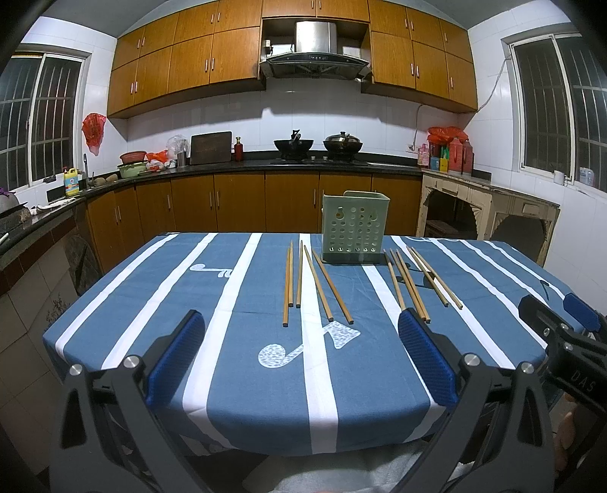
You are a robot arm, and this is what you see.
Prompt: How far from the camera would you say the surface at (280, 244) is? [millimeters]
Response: Depth: 574 mm.

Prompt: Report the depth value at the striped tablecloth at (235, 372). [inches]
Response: Roughly 9.0 in.

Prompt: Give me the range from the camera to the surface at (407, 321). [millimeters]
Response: Maybe 111 mm.

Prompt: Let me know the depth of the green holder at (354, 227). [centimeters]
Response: Around 45.4 cm.

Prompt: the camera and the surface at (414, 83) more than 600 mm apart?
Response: Yes.

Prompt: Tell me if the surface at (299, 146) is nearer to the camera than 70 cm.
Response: No.

